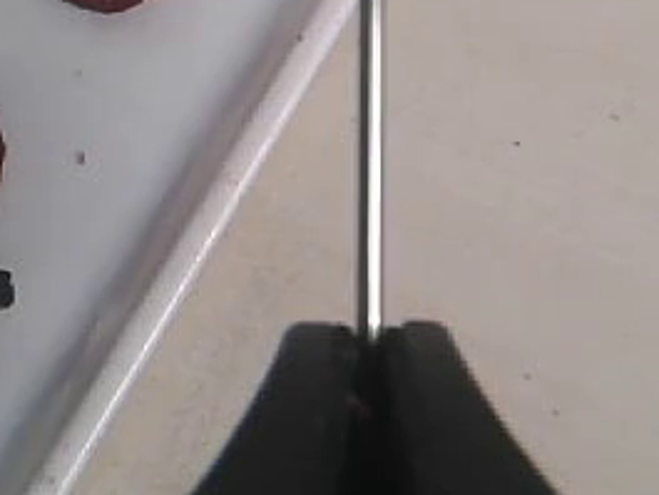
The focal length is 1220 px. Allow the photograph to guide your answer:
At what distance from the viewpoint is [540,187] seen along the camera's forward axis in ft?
0.82

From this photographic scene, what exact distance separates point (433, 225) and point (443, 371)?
0.488 feet

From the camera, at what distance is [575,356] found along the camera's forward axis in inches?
9.49

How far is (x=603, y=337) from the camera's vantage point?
240 millimetres

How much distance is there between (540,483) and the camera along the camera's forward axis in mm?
90

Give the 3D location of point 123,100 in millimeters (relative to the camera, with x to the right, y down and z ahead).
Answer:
(-47, -33, 277)

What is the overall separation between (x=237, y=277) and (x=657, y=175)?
0.292 ft

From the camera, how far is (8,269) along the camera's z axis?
0.28 m

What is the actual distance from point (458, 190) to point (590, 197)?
2.7cm

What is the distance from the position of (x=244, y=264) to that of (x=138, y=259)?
2.4 cm

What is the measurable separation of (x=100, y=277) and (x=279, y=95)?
55mm

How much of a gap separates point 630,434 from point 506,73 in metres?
0.08

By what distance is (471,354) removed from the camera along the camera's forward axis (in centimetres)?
24.6

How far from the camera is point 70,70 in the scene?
282mm

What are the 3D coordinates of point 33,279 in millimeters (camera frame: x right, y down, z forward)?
(-64, 7, 273)

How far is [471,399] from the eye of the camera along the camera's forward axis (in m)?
0.10

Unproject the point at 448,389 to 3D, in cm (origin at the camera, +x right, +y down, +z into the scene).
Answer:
(1.0, 1.1, 10.3)

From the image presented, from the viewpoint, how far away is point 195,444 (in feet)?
0.84
